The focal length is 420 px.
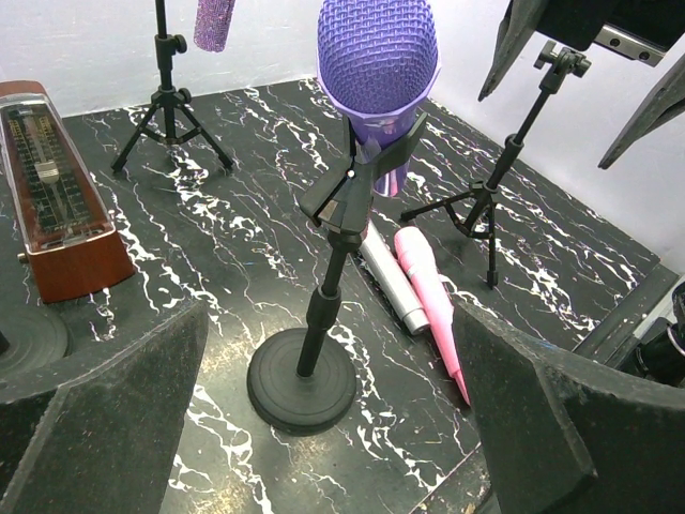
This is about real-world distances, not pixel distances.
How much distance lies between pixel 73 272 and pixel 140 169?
0.729ft

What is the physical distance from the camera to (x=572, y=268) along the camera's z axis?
63.3 centimetres

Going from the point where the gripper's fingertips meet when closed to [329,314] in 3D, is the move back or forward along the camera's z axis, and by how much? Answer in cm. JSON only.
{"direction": "forward", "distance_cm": 17.9}

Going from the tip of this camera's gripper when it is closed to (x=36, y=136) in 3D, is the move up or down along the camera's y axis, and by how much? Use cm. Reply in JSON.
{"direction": "up", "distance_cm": 12.0}

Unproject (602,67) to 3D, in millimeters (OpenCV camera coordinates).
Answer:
(447, -322, 692)

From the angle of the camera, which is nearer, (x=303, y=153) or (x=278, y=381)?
(x=278, y=381)

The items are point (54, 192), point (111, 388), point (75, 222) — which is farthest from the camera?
point (75, 222)

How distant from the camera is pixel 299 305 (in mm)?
489

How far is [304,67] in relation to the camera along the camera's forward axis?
86.7 centimetres

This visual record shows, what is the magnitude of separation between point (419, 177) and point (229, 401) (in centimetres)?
48.4

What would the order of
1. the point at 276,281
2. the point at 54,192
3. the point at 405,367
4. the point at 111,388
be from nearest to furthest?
the point at 111,388 → the point at 54,192 → the point at 405,367 → the point at 276,281

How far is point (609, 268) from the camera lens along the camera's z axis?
65.1cm

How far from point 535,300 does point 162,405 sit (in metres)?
0.561

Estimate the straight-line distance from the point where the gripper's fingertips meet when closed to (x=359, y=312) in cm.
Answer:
35.4

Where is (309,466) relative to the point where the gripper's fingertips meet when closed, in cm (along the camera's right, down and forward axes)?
(-2.0, 16.6, 22.4)

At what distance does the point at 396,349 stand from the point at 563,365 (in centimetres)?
39.5

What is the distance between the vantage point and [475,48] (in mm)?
850

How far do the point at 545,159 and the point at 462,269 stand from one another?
0.389 metres

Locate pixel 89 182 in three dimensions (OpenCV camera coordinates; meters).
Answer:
(-0.230, -0.073, 0.389)

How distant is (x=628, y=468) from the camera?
0.063m

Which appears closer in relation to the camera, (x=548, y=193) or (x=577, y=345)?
(x=577, y=345)

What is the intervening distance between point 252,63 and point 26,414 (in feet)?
2.710

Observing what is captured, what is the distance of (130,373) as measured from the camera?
9.4 centimetres

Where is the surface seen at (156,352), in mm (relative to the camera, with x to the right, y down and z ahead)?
(-46, 24, 108)

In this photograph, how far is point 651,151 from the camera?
26.62 inches

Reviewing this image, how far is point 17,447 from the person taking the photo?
0.061 m

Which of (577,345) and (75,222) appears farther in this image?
(577,345)
